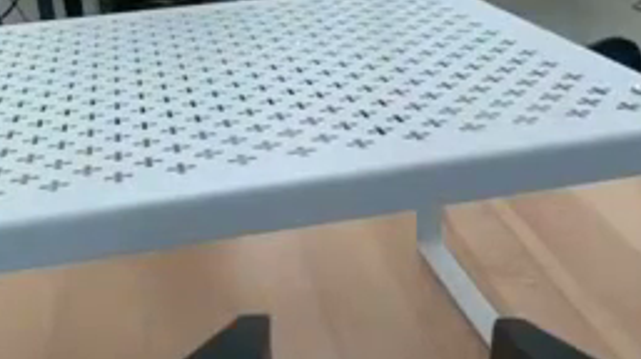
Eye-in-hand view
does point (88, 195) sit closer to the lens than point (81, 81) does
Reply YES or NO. YES
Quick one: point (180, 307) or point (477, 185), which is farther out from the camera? point (180, 307)
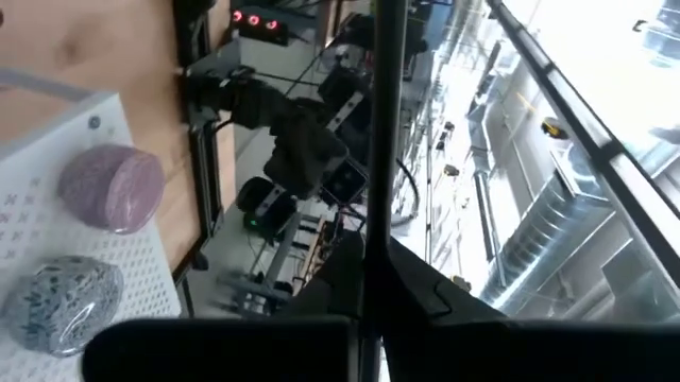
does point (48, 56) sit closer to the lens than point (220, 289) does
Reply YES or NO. YES
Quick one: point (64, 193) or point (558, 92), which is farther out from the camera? point (558, 92)
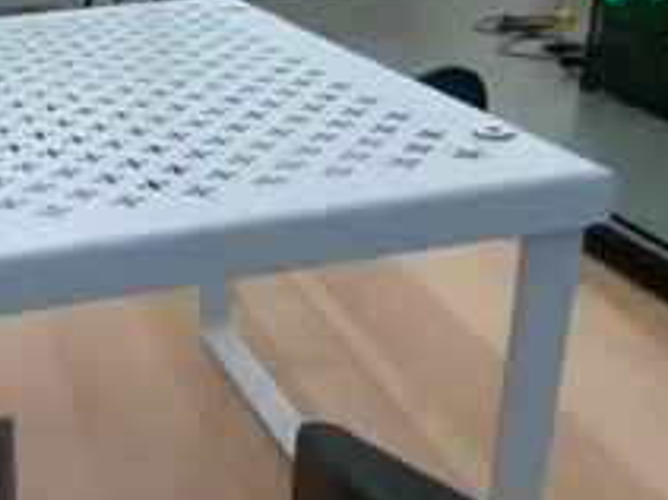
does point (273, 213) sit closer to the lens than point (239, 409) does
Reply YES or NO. YES
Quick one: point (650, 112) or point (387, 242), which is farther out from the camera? point (650, 112)
